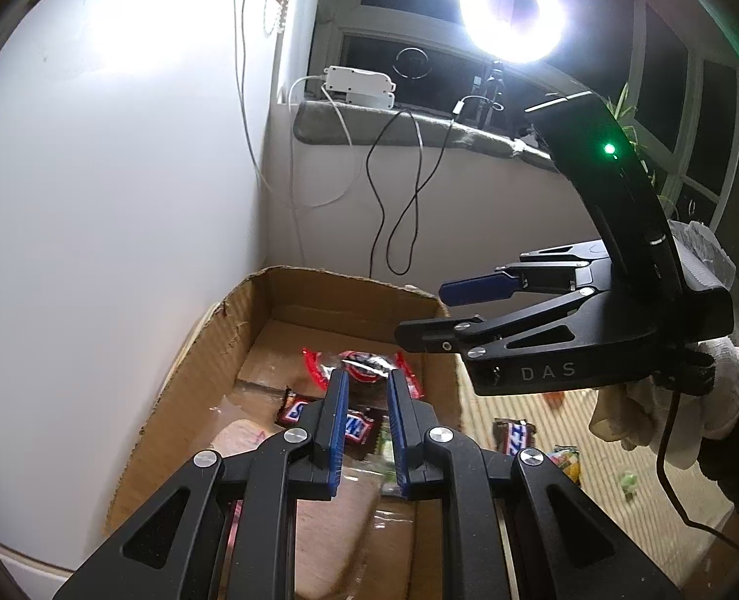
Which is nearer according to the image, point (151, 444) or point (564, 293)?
point (151, 444)

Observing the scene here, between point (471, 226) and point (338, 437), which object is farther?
point (471, 226)

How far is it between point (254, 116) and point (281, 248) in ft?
0.95

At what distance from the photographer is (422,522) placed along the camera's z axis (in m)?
0.14

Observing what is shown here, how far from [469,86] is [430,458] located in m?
2.05

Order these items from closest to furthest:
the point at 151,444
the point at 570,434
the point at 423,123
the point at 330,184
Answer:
the point at 151,444, the point at 570,434, the point at 423,123, the point at 330,184

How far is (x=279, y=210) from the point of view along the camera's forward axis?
1.801 ft

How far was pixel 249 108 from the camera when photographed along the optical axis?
1.114ft

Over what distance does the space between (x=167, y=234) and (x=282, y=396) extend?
0.18 metres

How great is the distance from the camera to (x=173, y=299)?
249 mm

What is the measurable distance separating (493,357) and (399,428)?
4.3cm

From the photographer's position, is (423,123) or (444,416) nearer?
(444,416)

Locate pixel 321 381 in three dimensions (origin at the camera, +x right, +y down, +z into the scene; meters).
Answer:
(-0.034, 0.058, 0.205)

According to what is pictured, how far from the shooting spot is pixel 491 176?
0.51m

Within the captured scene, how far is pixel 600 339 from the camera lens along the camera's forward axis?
0.08m

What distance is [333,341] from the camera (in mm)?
269

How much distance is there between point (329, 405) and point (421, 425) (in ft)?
0.10

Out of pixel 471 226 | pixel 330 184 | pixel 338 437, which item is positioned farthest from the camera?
pixel 471 226

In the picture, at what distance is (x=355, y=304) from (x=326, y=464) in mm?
197

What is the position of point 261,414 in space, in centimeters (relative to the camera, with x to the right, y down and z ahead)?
(-8.0, 8.5, 20.0)

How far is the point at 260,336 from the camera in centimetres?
25.7

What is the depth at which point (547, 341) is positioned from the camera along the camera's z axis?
9.6 centimetres

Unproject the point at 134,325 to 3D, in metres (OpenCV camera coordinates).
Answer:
(-0.187, 0.020, 0.181)
